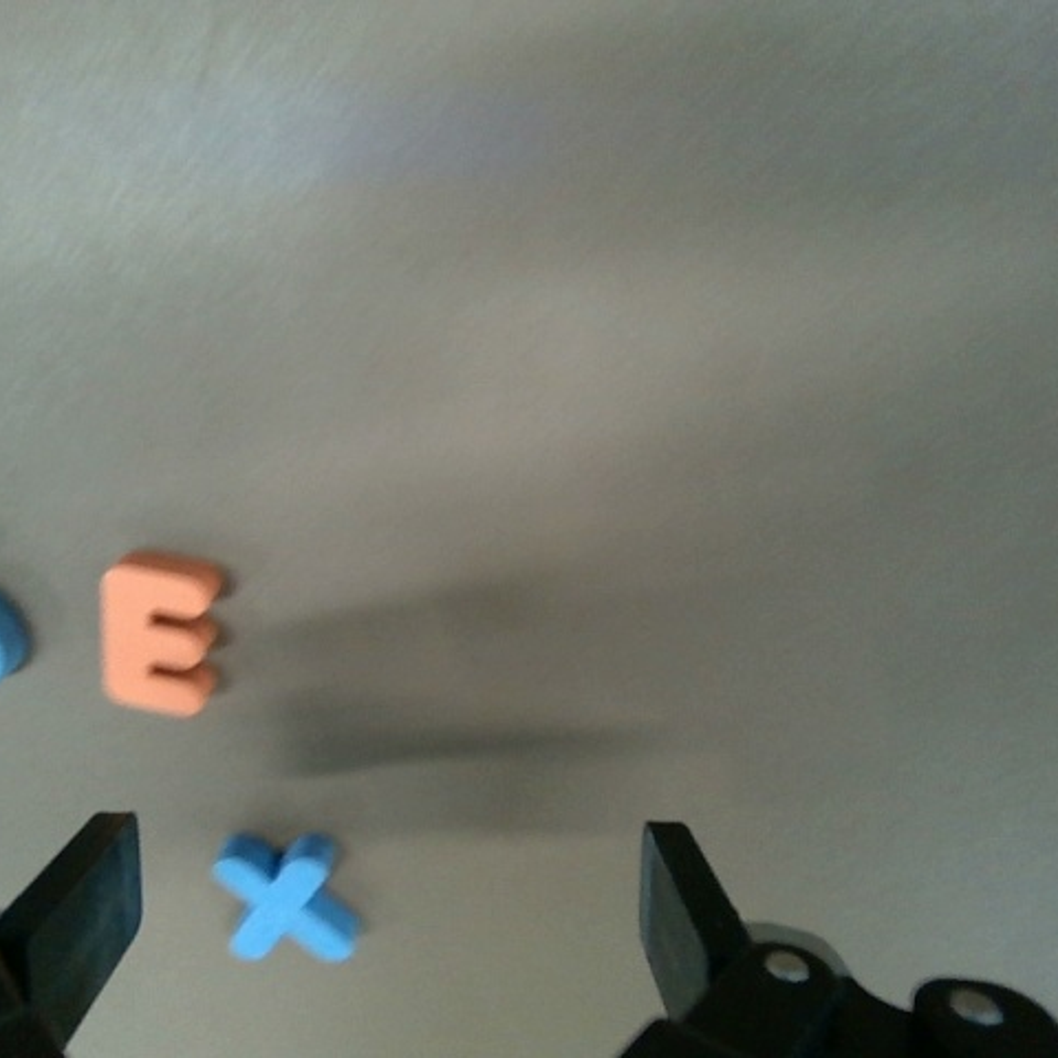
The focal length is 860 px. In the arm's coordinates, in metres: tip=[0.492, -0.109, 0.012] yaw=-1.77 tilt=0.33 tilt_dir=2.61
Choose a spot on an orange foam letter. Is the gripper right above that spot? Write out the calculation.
Orange foam letter: at (157, 596)
Where the gripper would land: (407, 789)
Gap right in the picture ~ -0.045 m
Gap up in the picture ~ 0.050 m
Picture right, in the arm's axes = (cos(yaw), sin(yaw)) = (cos(-1.77), sin(-1.77)) = (-0.198, -0.980)
Picture up, in the arm's axes = (-sin(yaw), cos(yaw)) = (0.980, -0.198)
Move = gap right * picture right + gap up * picture up = -0.045 * (-0.198, -0.980) + 0.050 * (0.980, -0.198) = (0.058, 0.034) m
Target = tip + move = (0.492, -0.109) + (0.058, 0.034) = (0.550, -0.075) m
Distance to move = sqrt(0.058**2 + 0.034**2) = 0.067 m
Lined up (within 0.02 m)? 0.067 >= 0.02, so no
